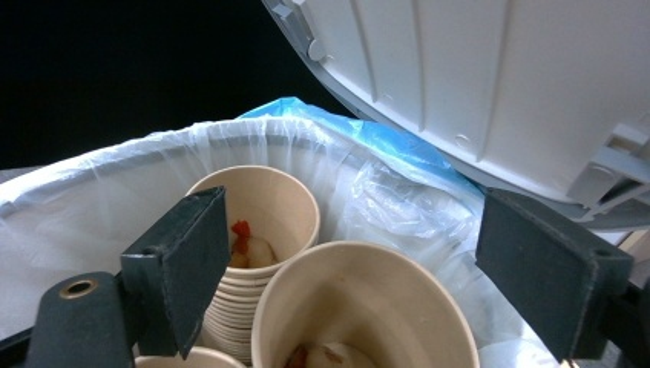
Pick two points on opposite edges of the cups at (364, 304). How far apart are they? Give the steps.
Physical size ≈ 6.9 cm
Endpoints: (258, 304), (456, 304)
Size in pixels = 456 - 258 = 198 px
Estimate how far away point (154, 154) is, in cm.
17.6
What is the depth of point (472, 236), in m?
0.154
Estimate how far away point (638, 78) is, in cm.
7.7
